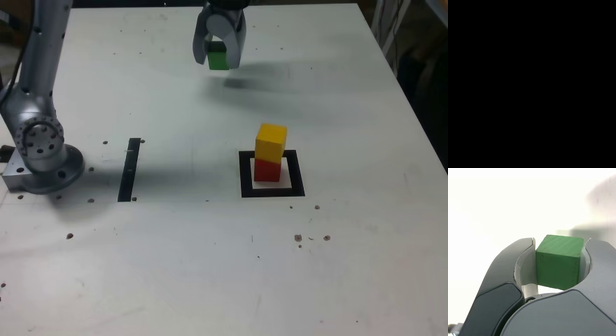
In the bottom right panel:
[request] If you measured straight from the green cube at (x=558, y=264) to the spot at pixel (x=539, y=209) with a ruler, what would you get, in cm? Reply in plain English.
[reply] The estimated distance from the spot at pixel (x=539, y=209) to the green cube at (x=558, y=264) is 9.4 cm.
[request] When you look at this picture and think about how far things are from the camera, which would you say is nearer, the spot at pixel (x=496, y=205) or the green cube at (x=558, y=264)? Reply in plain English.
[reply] Comparing the spot at pixel (x=496, y=205) with the green cube at (x=558, y=264), the nearer to the camera is the green cube at (x=558, y=264).
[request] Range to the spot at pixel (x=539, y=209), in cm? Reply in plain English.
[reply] Seen from the camera, the spot at pixel (x=539, y=209) lies at a depth of 17.7 cm.
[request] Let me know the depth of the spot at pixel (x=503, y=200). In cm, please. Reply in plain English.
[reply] The spot at pixel (x=503, y=200) is at a depth of 18.4 cm.
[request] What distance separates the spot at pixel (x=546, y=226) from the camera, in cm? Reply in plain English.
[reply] The distance from the camera to the spot at pixel (x=546, y=226) is 18.5 cm.
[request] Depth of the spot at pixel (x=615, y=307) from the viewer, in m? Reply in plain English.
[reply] The distance between the lens and the spot at pixel (x=615, y=307) is 0.053 m.
